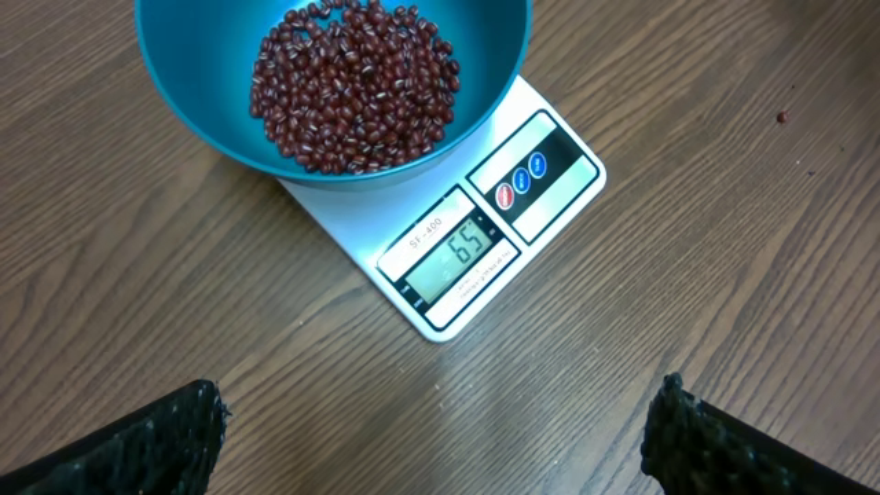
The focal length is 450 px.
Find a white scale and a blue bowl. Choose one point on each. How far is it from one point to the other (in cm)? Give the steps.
White scale: pixel (442, 233), depth ≈ 25.8 cm
Blue bowl: pixel (200, 35), depth ≈ 21.4 cm
Gap in the image plane ≈ 15.0 cm
Depth gap = 25.8 - 21.4 = 4.4 cm
Straight-line distance = √(gap in the image plane² + depth gap²) = √(15.0² + 4.4²) = 15.6 cm
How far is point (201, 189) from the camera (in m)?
0.272
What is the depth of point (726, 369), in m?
0.273
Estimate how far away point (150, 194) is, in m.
0.269
